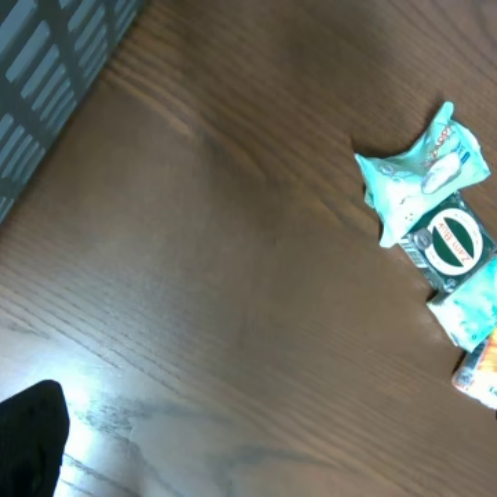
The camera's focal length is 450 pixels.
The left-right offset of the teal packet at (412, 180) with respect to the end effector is 0.105 metres to the right.
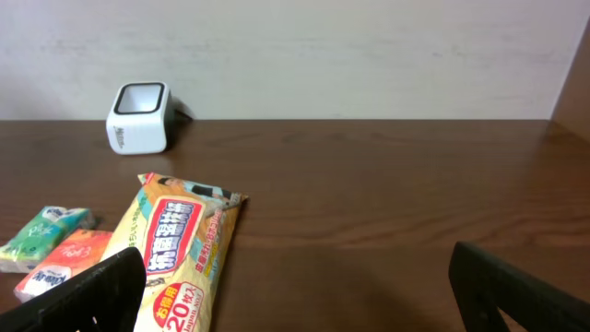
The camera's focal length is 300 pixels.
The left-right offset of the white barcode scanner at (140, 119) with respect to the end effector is 0.237 metres to the left.
